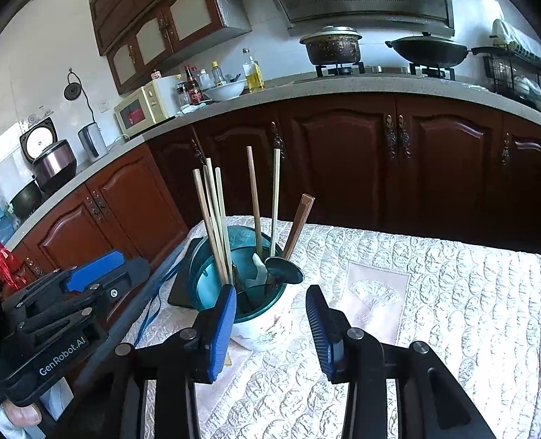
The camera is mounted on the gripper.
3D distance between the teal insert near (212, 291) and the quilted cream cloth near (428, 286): 313 mm.
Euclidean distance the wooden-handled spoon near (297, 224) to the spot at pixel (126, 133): 1665 mm.
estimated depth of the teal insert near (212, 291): 277 mm.
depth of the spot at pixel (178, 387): 46 mm.
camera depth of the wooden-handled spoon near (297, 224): 200 mm.
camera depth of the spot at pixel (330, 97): 614 mm.
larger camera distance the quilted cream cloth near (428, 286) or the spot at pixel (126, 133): The spot at pixel (126, 133).
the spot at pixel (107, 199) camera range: 893 mm.
